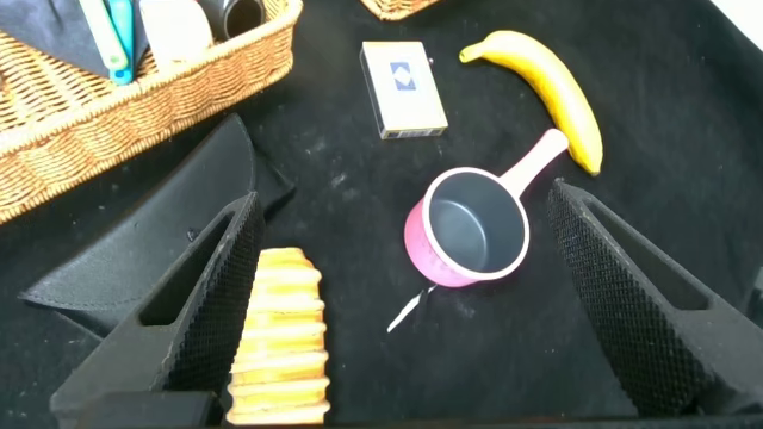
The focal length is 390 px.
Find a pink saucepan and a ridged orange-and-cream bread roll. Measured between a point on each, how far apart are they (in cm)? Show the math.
Pink saucepan: pixel (467, 227), depth ≈ 33.9 cm
Ridged orange-and-cream bread roll: pixel (279, 380), depth ≈ 22.9 cm
Gap across the image ≈ 16.4 cm
Depth gap = 33.9 - 22.9 = 11.0 cm
Distance = √(gap across the image² + depth gap²) = √(16.4² + 11.0²) = 19.7 cm
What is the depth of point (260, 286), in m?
0.245
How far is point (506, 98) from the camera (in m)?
0.407
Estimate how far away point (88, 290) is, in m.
0.221
